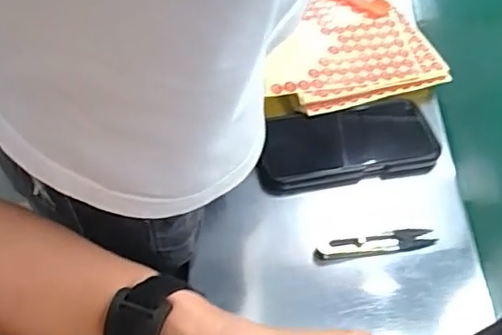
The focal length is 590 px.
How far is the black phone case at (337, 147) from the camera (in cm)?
55.4
